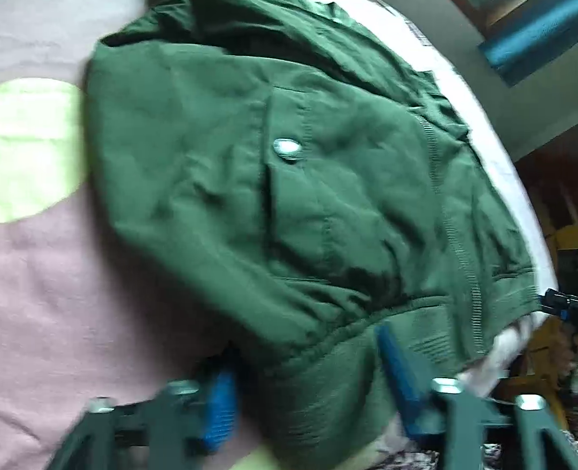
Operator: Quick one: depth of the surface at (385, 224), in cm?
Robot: about 14.4 centimeters
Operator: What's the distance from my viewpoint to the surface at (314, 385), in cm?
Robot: about 9.2 centimeters
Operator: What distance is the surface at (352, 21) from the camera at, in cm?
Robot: about 40.6 centimeters
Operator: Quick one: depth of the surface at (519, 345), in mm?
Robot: about 254 millimeters
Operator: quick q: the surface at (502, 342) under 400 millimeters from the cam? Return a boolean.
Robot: true
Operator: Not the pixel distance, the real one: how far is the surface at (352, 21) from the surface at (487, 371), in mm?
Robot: about 543 millimeters
